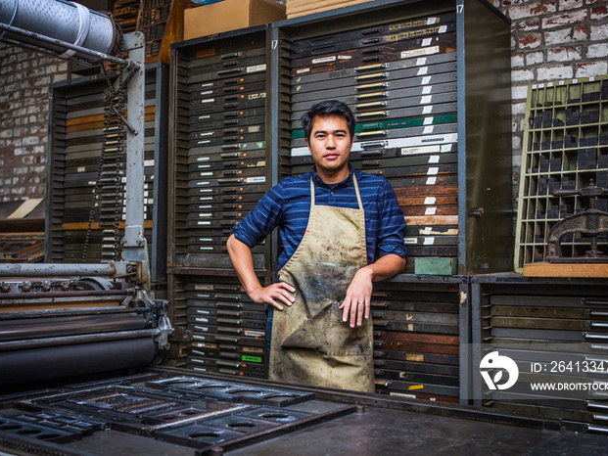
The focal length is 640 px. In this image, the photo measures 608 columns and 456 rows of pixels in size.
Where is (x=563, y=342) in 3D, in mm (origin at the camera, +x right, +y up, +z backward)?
(1117, -491, -2742)

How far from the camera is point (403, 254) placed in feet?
9.46

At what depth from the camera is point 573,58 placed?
3.43 meters

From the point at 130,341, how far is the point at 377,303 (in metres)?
1.42

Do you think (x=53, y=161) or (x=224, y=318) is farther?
(x=53, y=161)

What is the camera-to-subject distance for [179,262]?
401 cm

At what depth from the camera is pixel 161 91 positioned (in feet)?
13.5

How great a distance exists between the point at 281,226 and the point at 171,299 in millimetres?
1292

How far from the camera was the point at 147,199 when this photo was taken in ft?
13.7

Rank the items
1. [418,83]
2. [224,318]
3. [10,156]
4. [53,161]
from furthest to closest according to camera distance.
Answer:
[10,156] → [53,161] → [224,318] → [418,83]

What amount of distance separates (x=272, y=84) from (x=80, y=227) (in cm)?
191

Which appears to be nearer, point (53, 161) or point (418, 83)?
point (418, 83)

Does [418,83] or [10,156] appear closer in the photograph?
[418,83]

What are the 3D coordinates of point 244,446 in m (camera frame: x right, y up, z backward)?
(-0.12, -0.43, -1.26)

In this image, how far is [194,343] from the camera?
398 cm

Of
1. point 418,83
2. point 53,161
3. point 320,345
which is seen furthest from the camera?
point 53,161

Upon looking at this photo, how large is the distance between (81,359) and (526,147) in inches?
92.3

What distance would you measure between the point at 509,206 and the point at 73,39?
2.34m

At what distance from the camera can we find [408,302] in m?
3.15

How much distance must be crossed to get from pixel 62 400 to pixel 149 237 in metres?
2.54

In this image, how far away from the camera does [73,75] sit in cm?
579

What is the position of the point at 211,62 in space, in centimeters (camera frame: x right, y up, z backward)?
(-57, 103, -395)

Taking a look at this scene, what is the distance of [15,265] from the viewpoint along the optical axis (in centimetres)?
206
